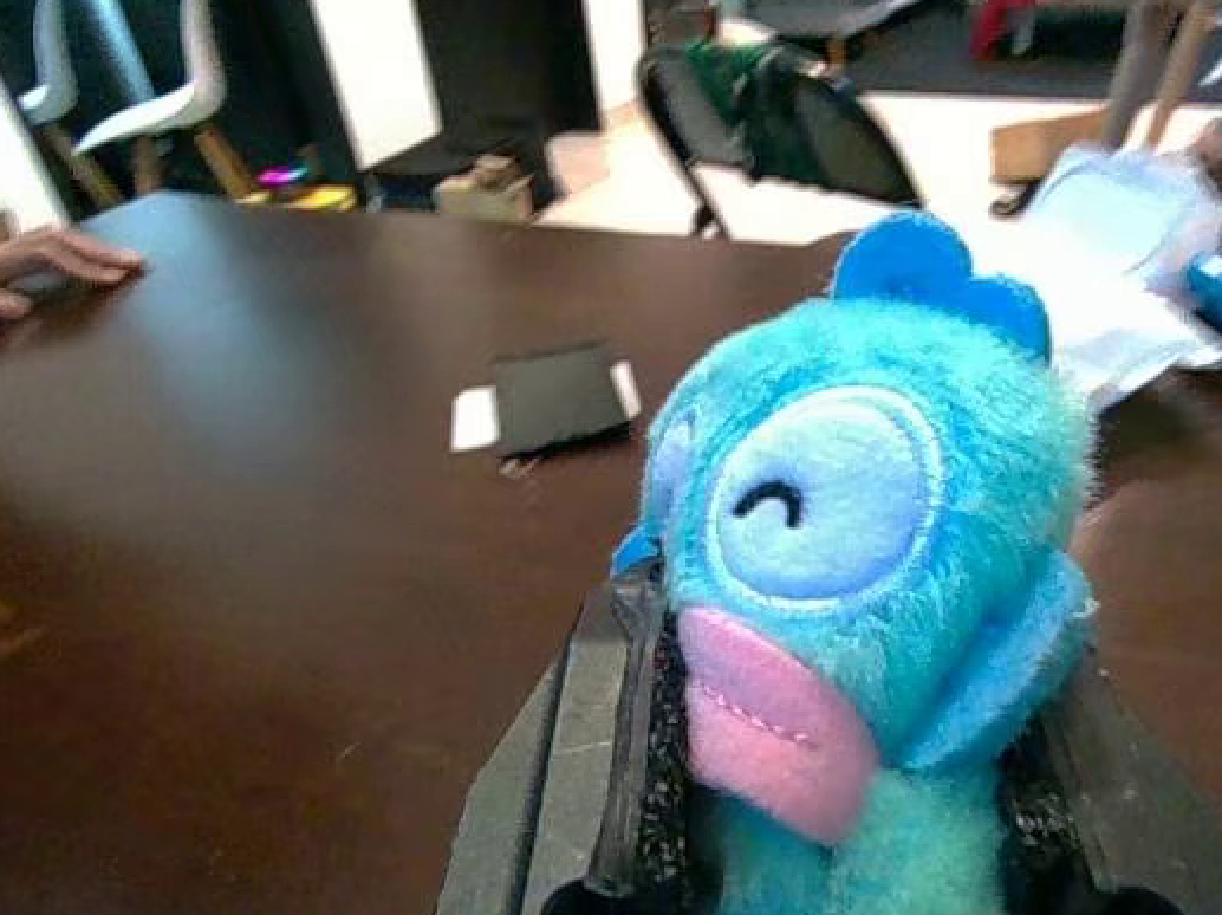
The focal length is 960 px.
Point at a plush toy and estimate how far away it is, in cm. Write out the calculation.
Pixel: (871, 464)
Edge pixels: (677, 628), (1081, 628)
Apparent size = 1081 - 677 = 404 px
True size ~ 3.3 cm
Distance = focal length * true size / apparent size = 960 * 3.3 / 404 = 7.8 cm
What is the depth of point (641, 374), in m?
0.505
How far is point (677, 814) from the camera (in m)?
0.072
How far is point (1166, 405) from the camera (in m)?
0.430
